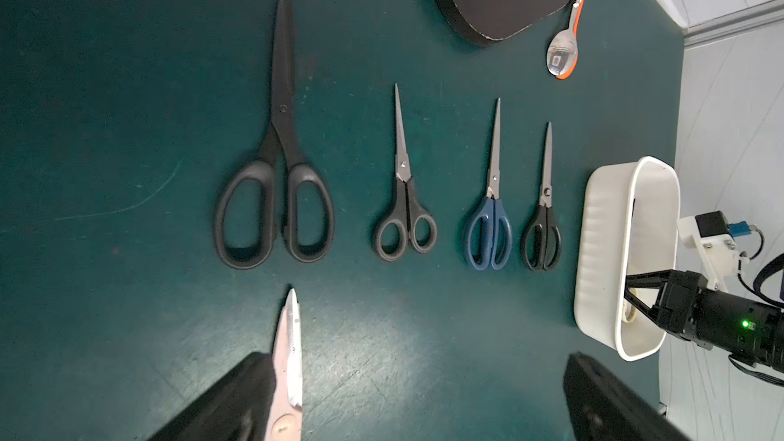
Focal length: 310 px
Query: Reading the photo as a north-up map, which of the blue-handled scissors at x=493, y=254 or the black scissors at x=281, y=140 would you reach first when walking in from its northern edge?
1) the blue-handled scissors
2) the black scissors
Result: 2
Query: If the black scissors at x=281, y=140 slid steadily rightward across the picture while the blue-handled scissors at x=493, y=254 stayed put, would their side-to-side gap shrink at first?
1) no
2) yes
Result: 2
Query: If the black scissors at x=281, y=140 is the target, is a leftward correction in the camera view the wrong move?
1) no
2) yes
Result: 1
